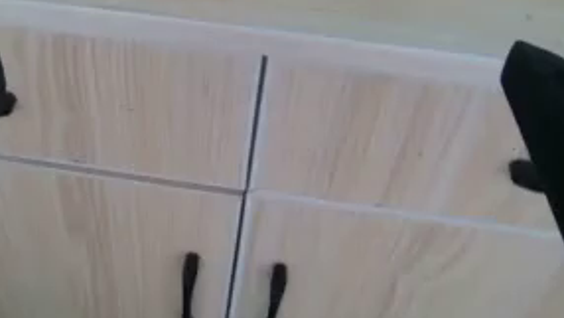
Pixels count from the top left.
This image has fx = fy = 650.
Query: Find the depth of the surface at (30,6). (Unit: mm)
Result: 355 mm
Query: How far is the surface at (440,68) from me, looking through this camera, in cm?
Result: 37.1 cm
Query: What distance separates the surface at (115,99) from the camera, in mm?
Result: 401 mm
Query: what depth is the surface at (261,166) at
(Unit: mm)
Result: 449 mm
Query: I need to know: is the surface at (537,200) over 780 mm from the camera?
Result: No
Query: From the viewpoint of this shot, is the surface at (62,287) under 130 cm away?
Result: Yes
